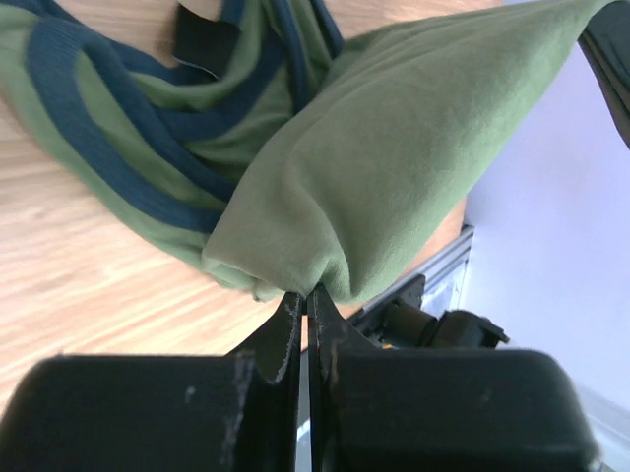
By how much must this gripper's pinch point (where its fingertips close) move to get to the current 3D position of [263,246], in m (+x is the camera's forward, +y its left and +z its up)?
(0.010, 0.018, 0.015)

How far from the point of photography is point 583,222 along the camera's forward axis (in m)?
0.622

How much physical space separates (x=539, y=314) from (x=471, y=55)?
682mm

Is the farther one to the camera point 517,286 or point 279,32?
point 517,286

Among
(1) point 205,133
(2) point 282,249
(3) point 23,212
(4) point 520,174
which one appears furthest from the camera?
(4) point 520,174

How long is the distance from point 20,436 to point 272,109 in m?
0.272

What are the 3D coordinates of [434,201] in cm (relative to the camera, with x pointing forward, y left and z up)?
(17.0, -5.2, 1.6)

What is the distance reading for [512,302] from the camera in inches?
29.53

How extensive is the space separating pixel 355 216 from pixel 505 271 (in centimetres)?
67.6

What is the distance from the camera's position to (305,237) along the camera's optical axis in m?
0.153

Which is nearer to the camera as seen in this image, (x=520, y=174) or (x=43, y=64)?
(x=43, y=64)

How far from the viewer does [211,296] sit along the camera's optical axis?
30.2 centimetres

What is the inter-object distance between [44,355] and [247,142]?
179 mm

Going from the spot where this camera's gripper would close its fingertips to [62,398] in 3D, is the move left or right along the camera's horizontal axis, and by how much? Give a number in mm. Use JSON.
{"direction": "left", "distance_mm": 17}

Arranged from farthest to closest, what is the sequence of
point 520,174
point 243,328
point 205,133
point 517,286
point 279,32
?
point 517,286 > point 520,174 > point 243,328 > point 279,32 > point 205,133

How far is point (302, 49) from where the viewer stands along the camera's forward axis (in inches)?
10.86

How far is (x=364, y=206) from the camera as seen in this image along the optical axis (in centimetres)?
16.5

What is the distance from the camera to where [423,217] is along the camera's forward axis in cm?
16.9

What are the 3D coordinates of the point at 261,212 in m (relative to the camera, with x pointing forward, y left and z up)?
(0.171, 0.024, 0.011)

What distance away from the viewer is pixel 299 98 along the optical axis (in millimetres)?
285

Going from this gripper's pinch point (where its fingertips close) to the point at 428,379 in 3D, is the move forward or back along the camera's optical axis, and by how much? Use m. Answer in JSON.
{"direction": "back", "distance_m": 0.117}

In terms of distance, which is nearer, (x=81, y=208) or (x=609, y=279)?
(x=81, y=208)

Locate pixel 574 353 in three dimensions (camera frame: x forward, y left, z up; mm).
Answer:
(700, -474, -212)

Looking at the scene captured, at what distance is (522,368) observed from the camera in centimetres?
3.3

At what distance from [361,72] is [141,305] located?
0.201m

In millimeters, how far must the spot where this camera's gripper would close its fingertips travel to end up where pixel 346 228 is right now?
31

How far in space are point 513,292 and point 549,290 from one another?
2.54 inches
